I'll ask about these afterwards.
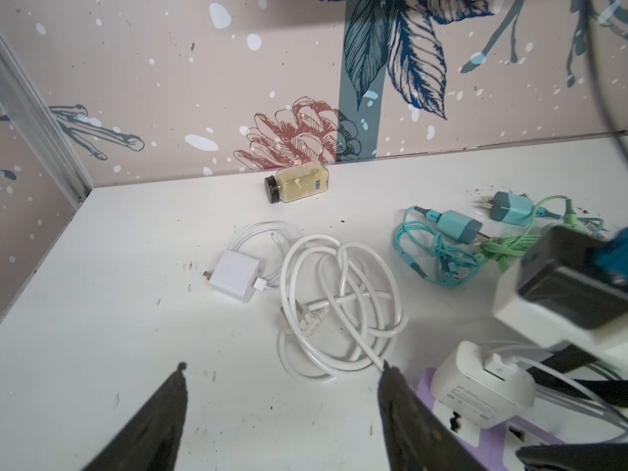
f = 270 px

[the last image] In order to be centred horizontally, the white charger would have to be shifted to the left.
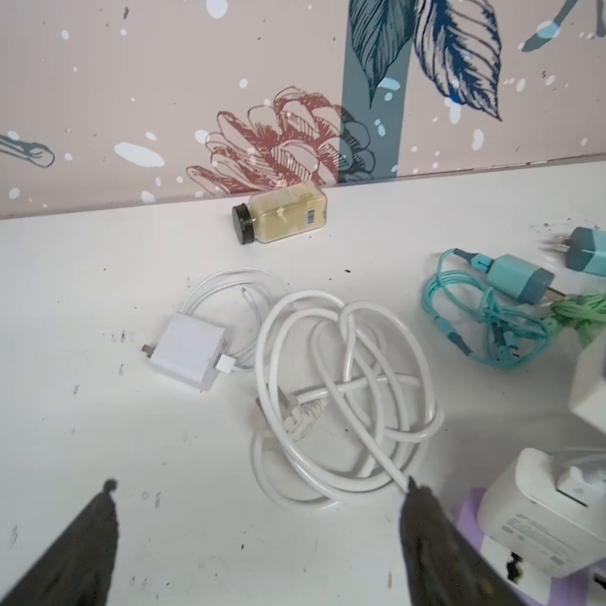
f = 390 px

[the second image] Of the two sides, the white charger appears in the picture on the right.
